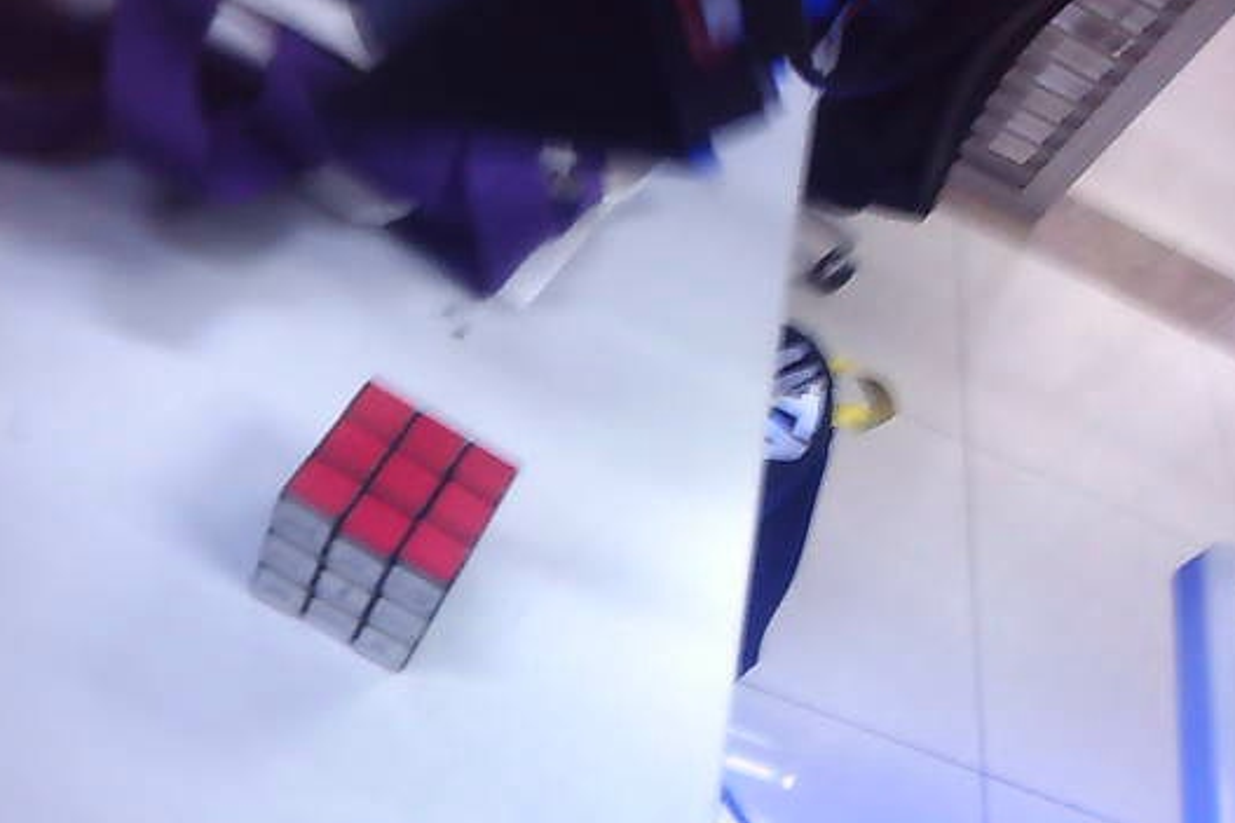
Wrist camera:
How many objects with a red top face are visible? There is one such object.
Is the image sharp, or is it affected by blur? Noticeably blurred
What's the actual width across the cube near <385, 524> (cm)? Format: JSON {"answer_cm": 5.6}
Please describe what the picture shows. A puzzle cube with a red top face and grey side rests on a white surface, with purple and dark items behind it and a pale tiled floor to the right.
